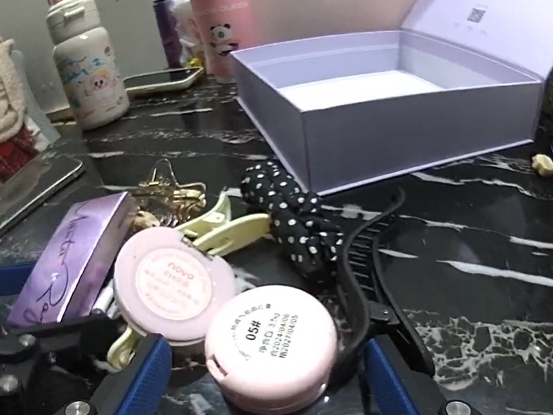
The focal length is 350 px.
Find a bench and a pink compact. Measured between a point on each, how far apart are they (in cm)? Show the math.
Bench: at (503, 310), depth ≈ 13.5 cm
Pink compact: at (271, 348), depth ≈ 11.9 cm
Difference in the image plane ≈ 10.9 cm
Depth difference = 13.5 - 11.9 = 1.6 cm
Distance = √(difference in the image plane² + depth difference²) = √(10.9² + 1.6²) = 11.0 cm
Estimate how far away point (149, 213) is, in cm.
19.4
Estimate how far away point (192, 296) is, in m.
0.143
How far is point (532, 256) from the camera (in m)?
0.153
